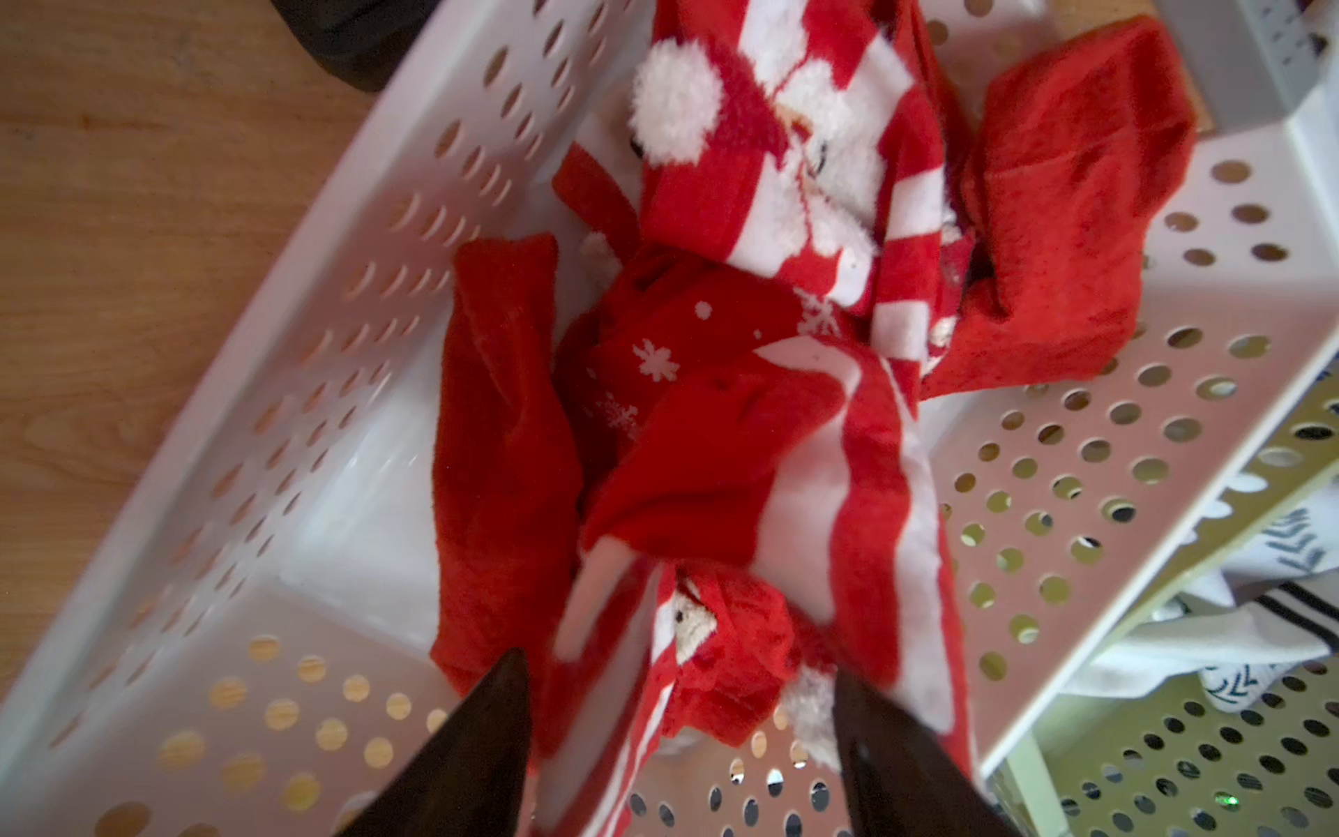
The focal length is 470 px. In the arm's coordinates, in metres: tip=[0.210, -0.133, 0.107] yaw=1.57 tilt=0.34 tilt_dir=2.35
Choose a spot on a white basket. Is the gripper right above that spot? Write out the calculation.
White basket: pixel (325, 363)
Spot straight below the gripper: (621, 491)
Error right in the image ≈ -0.066 m
Error up in the image ≈ 0.057 m
Image right, in the arm's axes = (cos(yaw), sin(yaw)) = (cos(1.57), sin(1.57)) = (0.001, 1.000)
Image up, in the arm's axes = (-sin(yaw), cos(yaw)) = (-1.000, 0.001)
Move = error right × image right + error up × image up = -0.066 × (0.001, 1.000) + 0.057 × (-1.000, 0.001) = (-0.057, -0.066) m
Goal = tip + move = (0.210, -0.133) + (-0.057, -0.066) = (0.153, -0.199) m
Length of the move = √((-0.057)² + (-0.066)²) = 0.087 m
Lined up (within 0.02 m)? 0.087 ≥ 0.02, so no
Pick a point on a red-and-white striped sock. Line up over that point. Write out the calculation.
Red-and-white striped sock: pixel (854, 508)
Spot straight below the gripper: (621, 491)
Error right in the image ≈ 0.030 m
Error up in the image ≈ 0.034 m, ignoring height (the point only appears below the landing spot because of the viewpoint)
Image right, in the arm's axes = (cos(yaw), sin(yaw)) = (cos(1.57), sin(1.57)) = (0.001, 1.000)
Image up, in the arm's axes = (-sin(yaw), cos(yaw)) = (-1.000, 0.001)
Move = error right × image right + error up × image up = 0.030 × (0.001, 1.000) + 0.034 × (-1.000, 0.001) = (-0.034, 0.030) m
Goal = tip + move = (0.210, -0.133) + (-0.034, 0.030) = (0.176, -0.103) m
Length of the move = √((-0.034)² + 0.030²) = 0.045 m
Lined up before moving (within 0.02 m)? 0.045 ≥ 0.02, so no
